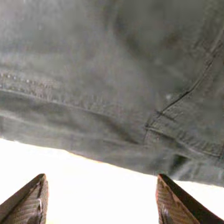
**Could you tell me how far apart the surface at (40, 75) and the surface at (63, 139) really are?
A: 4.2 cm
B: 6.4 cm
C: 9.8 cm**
B

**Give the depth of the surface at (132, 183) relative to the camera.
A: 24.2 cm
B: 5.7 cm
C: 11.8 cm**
A

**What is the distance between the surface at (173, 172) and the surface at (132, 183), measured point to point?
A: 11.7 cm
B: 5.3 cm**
B

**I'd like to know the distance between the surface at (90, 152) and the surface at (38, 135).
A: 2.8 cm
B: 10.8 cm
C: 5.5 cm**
C

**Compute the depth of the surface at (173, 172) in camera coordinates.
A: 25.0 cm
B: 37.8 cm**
A

